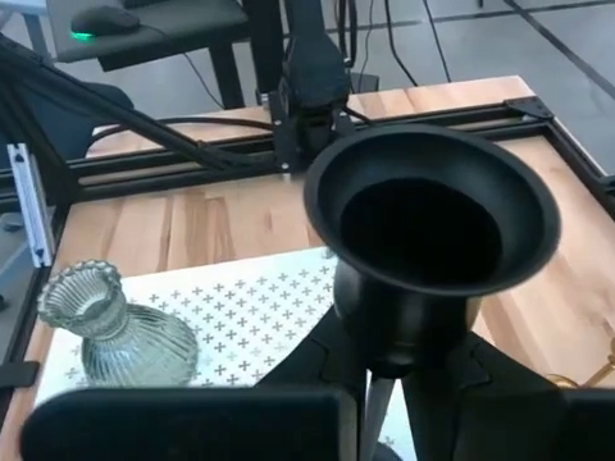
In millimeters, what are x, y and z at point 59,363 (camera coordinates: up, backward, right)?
(-90, -294, -167)

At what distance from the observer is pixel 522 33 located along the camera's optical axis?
274.6 cm

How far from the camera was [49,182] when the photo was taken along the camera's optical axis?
1.917 ft

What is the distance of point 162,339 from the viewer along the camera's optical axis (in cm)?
26.7

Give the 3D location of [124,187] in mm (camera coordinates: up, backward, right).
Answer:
(62, -624, -262)

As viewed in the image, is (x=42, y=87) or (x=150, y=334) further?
(x=42, y=87)

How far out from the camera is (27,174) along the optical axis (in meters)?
0.550

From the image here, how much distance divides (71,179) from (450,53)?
262.7 centimetres

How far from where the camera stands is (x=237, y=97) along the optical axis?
1.603m

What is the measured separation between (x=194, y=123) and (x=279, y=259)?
47.2 centimetres

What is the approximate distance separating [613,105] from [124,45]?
2453mm

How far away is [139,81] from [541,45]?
2504 millimetres

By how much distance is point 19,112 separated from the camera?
0.519 m

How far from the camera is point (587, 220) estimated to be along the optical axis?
52.5 cm

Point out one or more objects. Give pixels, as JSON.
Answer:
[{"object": "stem", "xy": [373, 383]}]

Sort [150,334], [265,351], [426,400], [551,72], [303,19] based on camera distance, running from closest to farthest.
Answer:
[426,400]
[150,334]
[265,351]
[303,19]
[551,72]

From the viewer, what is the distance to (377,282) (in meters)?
0.065

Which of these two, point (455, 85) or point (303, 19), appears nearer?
point (303, 19)
